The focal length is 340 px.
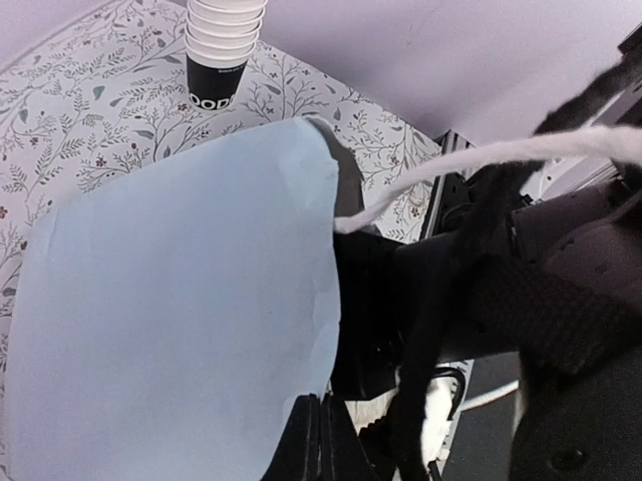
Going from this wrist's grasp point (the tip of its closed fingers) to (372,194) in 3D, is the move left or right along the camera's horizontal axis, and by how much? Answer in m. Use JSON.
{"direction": "right", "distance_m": 0.076}

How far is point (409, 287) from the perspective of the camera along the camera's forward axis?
127 millimetres

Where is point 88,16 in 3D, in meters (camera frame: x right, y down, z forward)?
(-0.428, -0.409, 0.447)

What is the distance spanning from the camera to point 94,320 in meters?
0.273

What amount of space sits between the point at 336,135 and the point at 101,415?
1.531 ft

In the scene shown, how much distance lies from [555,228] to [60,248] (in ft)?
1.293

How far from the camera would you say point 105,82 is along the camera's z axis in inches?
15.77

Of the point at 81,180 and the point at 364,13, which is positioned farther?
the point at 364,13

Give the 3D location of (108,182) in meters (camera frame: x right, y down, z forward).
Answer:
(-0.245, -0.062, 0.346)

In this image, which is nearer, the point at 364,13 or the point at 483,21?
the point at 483,21

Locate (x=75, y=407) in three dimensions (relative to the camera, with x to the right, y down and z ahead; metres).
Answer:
(-0.224, 0.159, 0.234)

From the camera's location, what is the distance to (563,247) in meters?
0.069

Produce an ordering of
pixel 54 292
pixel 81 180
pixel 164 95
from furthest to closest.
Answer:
pixel 164 95
pixel 81 180
pixel 54 292

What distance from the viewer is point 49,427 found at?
8.33 inches

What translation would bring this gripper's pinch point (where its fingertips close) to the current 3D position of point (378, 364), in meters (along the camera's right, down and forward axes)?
(0.024, -0.001, 0.034)

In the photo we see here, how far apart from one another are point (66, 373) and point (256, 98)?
17.01 inches

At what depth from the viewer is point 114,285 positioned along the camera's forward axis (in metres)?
0.288

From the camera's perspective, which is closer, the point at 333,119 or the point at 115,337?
the point at 115,337

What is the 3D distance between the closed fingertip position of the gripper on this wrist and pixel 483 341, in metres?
0.064

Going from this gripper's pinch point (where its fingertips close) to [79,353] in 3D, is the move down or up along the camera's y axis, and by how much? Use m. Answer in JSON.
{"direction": "down", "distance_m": 0.059}

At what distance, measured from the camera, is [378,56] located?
0.548 meters

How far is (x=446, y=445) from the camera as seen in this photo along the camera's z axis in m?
0.345

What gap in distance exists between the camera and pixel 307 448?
0.066m

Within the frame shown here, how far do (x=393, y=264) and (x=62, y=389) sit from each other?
0.314 meters

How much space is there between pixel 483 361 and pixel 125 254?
1.504ft

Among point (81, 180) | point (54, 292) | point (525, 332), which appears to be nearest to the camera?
point (525, 332)

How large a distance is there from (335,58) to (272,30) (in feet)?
0.434
